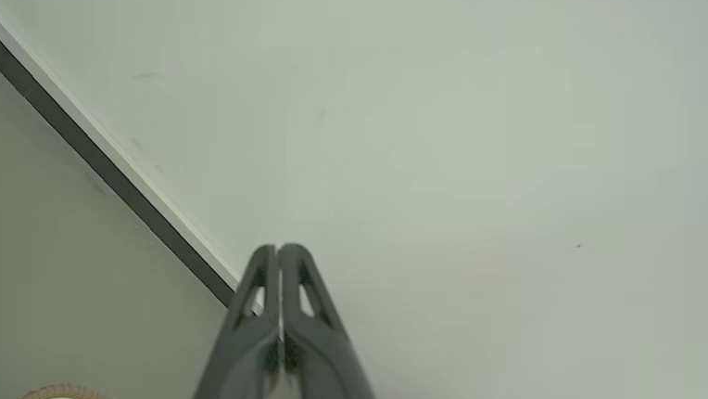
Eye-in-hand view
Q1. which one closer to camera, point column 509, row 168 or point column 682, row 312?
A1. Point column 509, row 168.

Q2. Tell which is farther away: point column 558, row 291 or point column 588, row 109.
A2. Point column 558, row 291.

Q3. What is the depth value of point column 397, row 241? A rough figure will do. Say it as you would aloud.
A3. Eighty centimetres.

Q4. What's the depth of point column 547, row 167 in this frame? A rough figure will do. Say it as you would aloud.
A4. Seventy-four centimetres.

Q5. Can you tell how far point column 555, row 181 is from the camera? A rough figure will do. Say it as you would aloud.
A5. Seventy-five centimetres.

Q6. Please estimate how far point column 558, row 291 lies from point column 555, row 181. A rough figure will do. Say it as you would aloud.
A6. Twenty-two centimetres.

